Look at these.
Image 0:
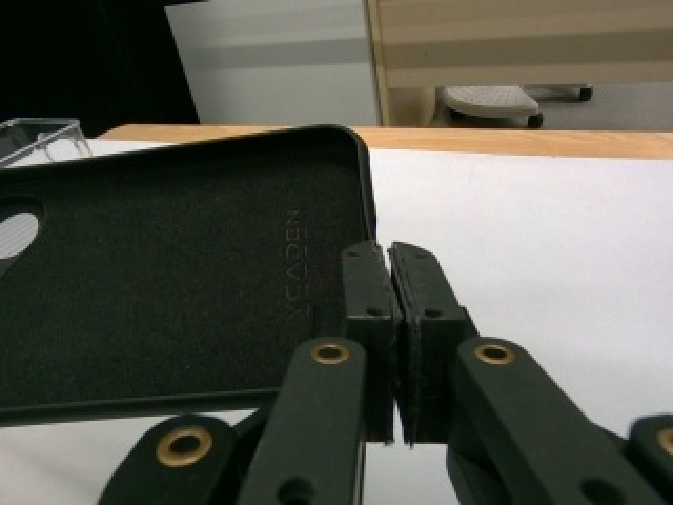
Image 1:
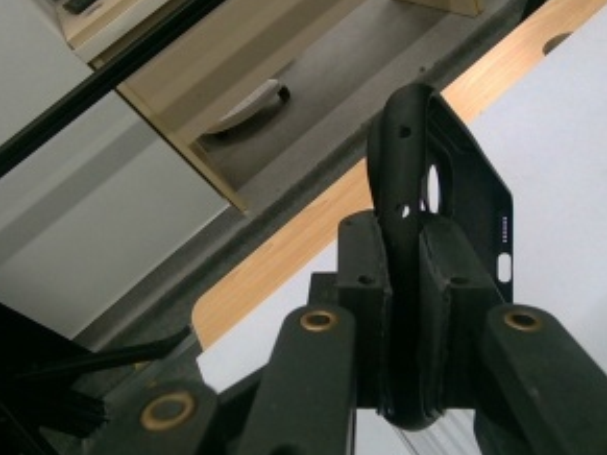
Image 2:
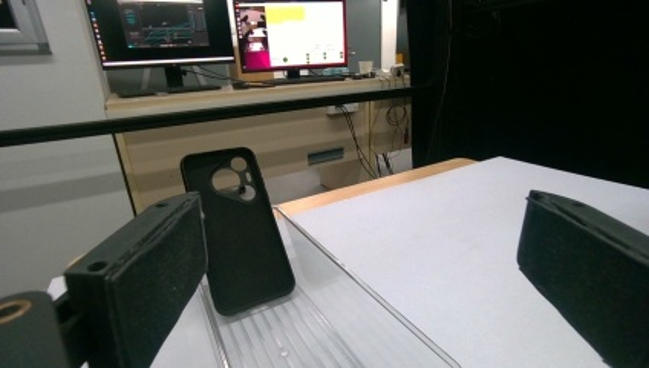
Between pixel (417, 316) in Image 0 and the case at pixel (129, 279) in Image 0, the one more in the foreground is pixel (417, 316) in Image 0.
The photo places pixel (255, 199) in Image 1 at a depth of 167.8 cm.
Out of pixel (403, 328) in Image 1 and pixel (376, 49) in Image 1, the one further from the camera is pixel (376, 49) in Image 1.
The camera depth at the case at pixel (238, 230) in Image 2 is 33.6 cm.
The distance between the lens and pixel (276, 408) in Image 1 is 5.6 cm.
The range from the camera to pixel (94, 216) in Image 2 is 125.8 cm.
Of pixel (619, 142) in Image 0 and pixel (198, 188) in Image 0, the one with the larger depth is pixel (619, 142) in Image 0.
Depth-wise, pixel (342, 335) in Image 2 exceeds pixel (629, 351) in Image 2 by 21.6 cm.
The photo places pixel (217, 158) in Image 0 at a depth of 12.2 cm.
